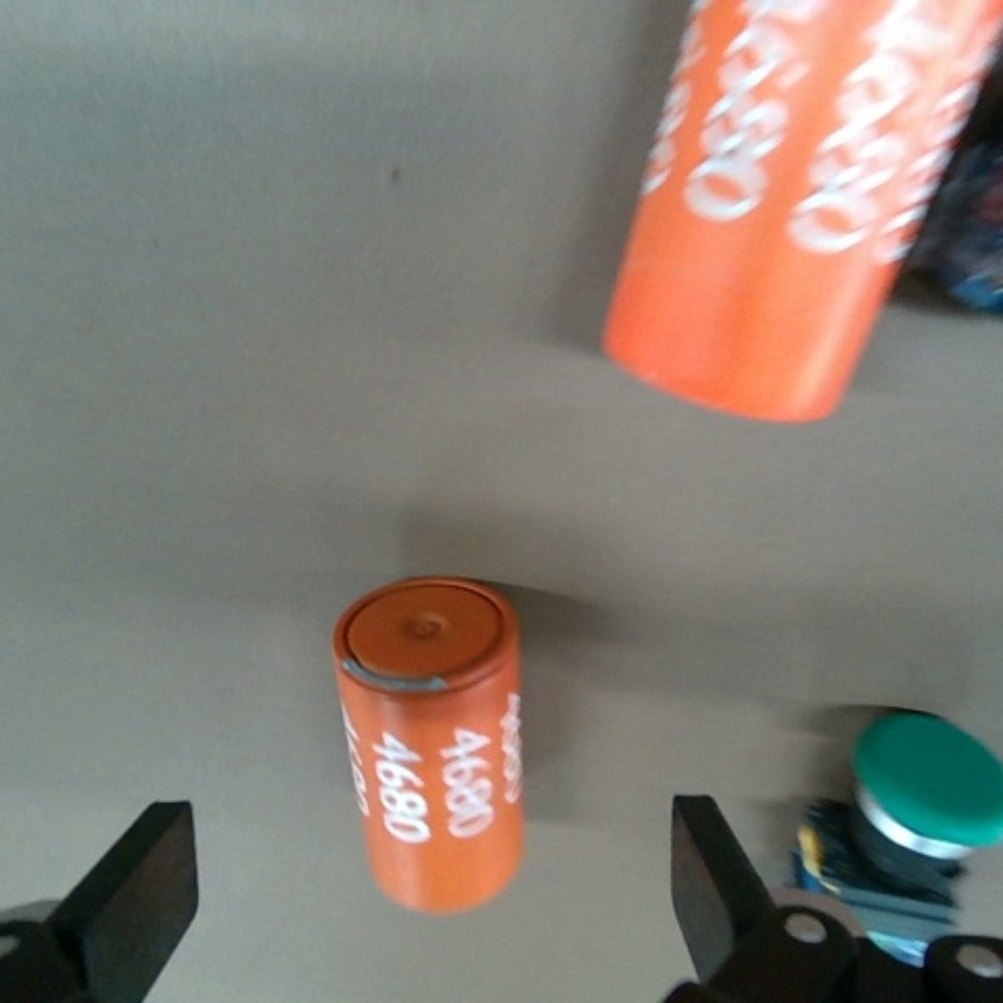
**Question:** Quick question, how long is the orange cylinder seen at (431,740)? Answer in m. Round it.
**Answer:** The longest visible dimension of the orange cylinder seen at (431,740) is 0.09 m.

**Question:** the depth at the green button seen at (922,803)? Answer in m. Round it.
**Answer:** The distance between the lens and the green button seen at (922,803) is 0.19 m.

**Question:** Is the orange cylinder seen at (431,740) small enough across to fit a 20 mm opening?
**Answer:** No

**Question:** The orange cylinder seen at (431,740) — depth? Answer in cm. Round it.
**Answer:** The orange cylinder seen at (431,740) is at a depth of 19 cm.

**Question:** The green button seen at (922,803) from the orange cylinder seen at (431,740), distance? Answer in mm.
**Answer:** The distance of the green button seen at (922,803) from the orange cylinder seen at (431,740) is about 119 mm.

